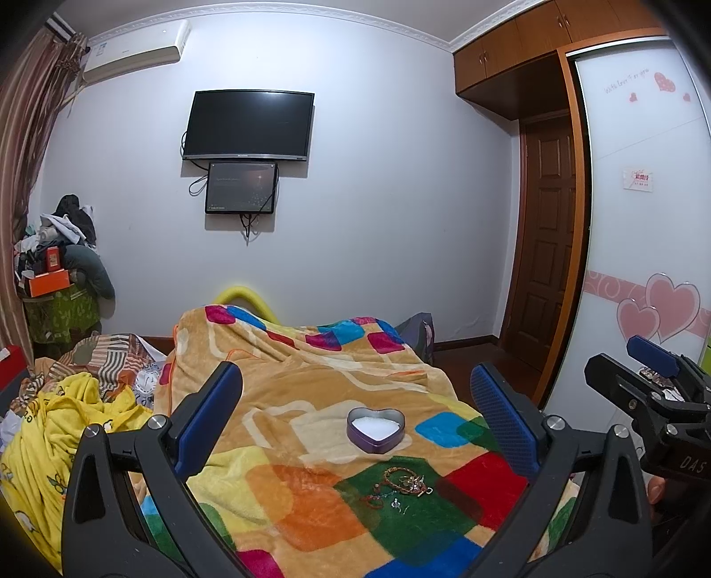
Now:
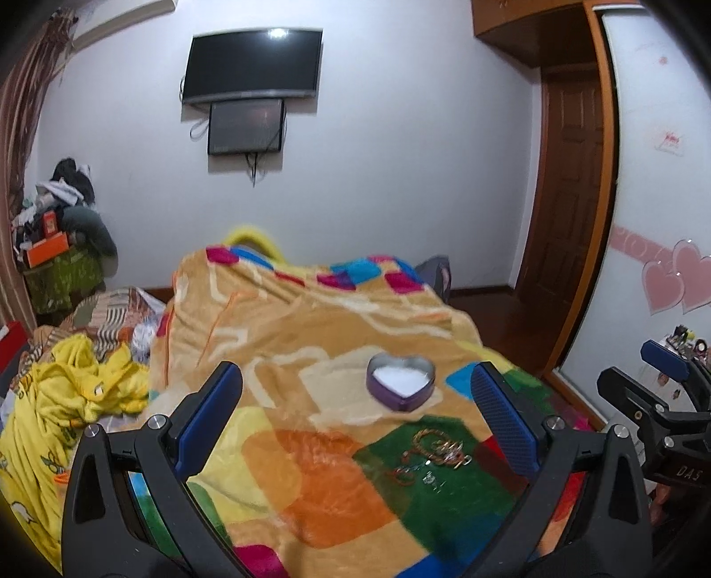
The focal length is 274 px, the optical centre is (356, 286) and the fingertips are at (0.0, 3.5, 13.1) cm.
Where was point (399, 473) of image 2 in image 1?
[371, 499]
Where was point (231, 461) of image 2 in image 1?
[237, 486]
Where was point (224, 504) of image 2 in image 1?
[230, 519]
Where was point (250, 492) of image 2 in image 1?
[252, 509]
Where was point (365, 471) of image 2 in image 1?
[344, 497]
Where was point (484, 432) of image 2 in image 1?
[446, 468]
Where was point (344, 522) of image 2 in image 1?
[326, 531]
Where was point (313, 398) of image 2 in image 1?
[302, 442]
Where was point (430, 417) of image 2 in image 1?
[399, 458]
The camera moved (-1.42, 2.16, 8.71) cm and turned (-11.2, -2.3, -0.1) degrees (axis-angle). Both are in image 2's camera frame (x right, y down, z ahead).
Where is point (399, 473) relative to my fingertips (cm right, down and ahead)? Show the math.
Match in image 1: (371, 499)
Lens distortion: too large to triangulate
Depth by eye ~ 23.7 cm
Right of the camera ~ 4.6 cm
Down from the camera ~ 19.6 cm
From the fingertips = (right, down, depth) - fingertips = (4.6, 19.6, 23.7) - (0.0, 3.5, 13.1) = (4.6, 16.1, 10.6) cm
Would the fingertips close on that exact spot? no
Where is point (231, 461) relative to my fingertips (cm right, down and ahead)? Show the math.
Match in image 1: (237, 486)
Lens distortion: too large to triangulate
Depth by eye ~ 19.8 cm
Right of the camera ~ -11.6 cm
Down from the camera ~ 16.4 cm
From the fingertips = (right, down, depth) - fingertips = (-11.6, 16.4, 19.8) - (0.0, 3.5, 13.1) = (-11.6, 12.9, 6.7) cm
Would the fingertips close on that exact spot? no
